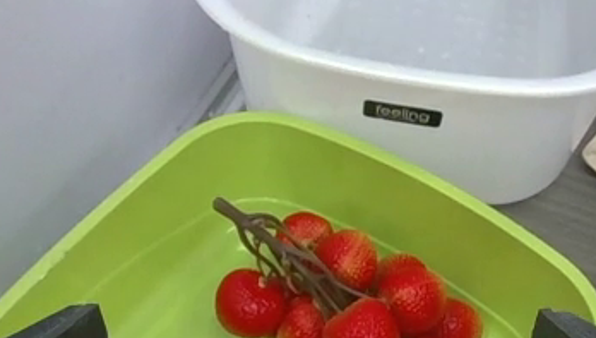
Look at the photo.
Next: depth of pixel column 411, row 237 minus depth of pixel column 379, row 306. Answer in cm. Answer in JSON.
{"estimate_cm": 7.6}
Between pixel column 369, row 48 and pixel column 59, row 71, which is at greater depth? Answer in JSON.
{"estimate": "pixel column 369, row 48"}
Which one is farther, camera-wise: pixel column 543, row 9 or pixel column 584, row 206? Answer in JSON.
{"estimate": "pixel column 543, row 9"}
